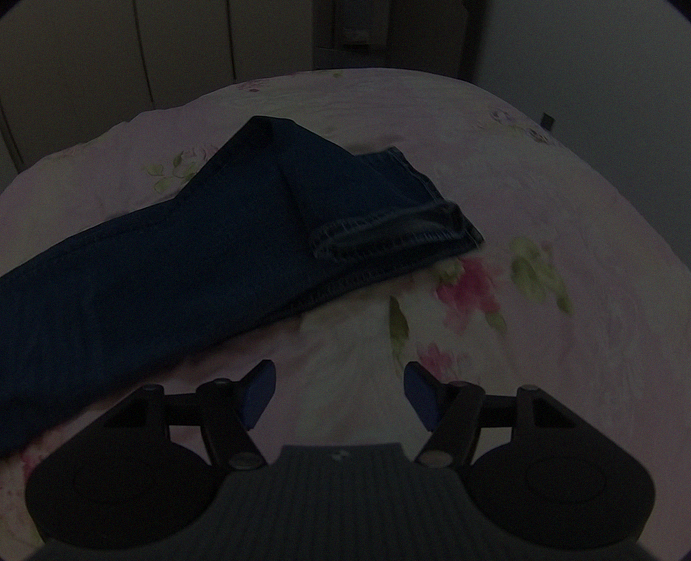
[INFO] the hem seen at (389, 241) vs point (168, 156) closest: hem seen at (389, 241)
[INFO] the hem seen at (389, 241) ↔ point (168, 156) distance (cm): 30.0
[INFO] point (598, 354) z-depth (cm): 23.4
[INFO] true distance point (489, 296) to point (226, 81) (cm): 155.4
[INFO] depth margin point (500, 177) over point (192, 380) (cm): 18.2
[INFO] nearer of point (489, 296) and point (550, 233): point (489, 296)
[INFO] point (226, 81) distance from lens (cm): 123.5
